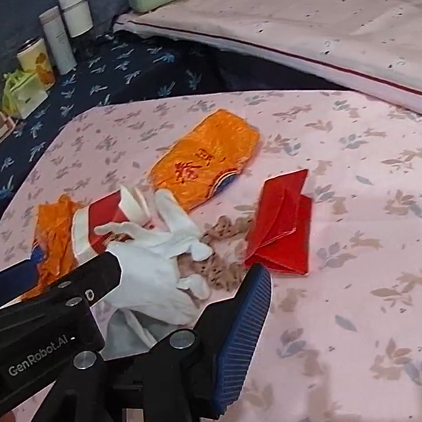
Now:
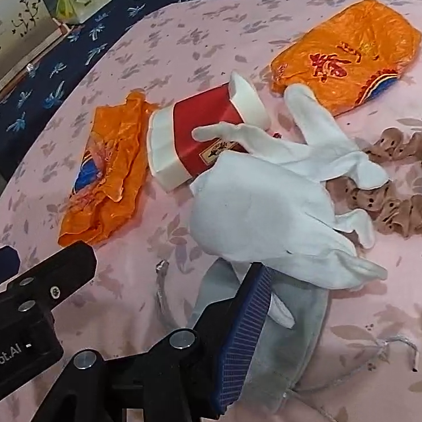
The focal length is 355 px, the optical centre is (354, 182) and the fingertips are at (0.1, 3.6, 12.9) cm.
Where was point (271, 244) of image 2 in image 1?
[138, 298]
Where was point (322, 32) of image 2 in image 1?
[187, 141]
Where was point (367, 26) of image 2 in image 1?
[218, 133]
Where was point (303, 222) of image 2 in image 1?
[157, 284]
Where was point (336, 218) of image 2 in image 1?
[178, 281]
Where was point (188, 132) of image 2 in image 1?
[94, 229]
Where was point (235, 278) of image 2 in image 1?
[127, 322]
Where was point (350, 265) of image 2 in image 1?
[183, 310]
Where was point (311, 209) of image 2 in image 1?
[161, 276]
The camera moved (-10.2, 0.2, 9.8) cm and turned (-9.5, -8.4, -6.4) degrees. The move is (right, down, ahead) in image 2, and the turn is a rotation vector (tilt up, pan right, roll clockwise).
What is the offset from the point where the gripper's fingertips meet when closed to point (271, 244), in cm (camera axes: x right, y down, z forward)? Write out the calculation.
In image 1: (138, 298)
Lens distortion: too large to triangulate
Depth by eye ≈ 16.6 cm
Right of the camera ≈ -4.0 cm
Down from the camera ≈ 3.0 cm
Offset = (right, down, depth) - fingertips = (-4.0, 3.0, 16.6) - (0.1, 3.6, 12.9) = (-4.1, -0.6, 3.7) cm
Between the fingers? no
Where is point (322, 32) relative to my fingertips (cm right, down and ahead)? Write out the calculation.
In image 1: (187, 141)
Lens distortion: too large to triangulate
Depth by eye ≈ 29.3 cm
Right of the camera ≈ -2.9 cm
Down from the camera ≈ -13.3 cm
Offset = (right, down, depth) - fingertips = (-2.9, -13.3, 29.3) - (0.1, 3.6, 12.9) = (-3.0, -16.9, 16.4) cm
Between the fingers? no
